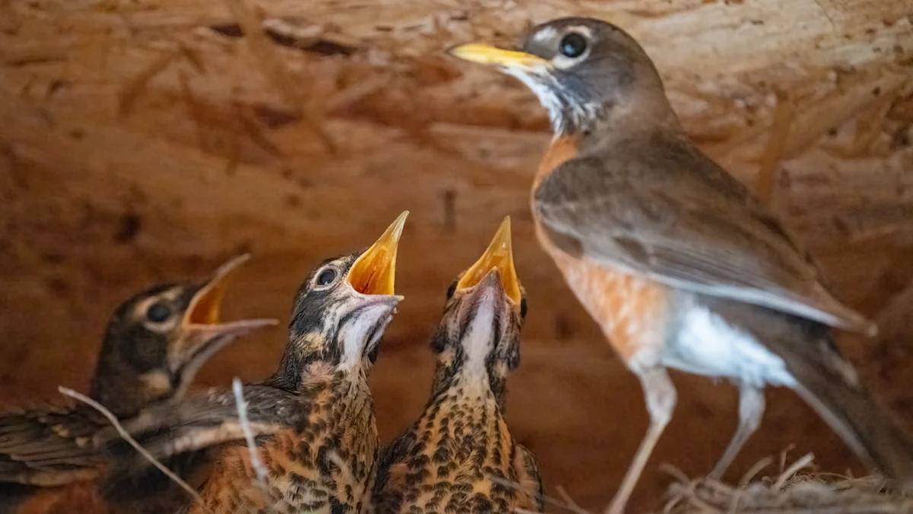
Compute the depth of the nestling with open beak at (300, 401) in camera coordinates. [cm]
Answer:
33.6
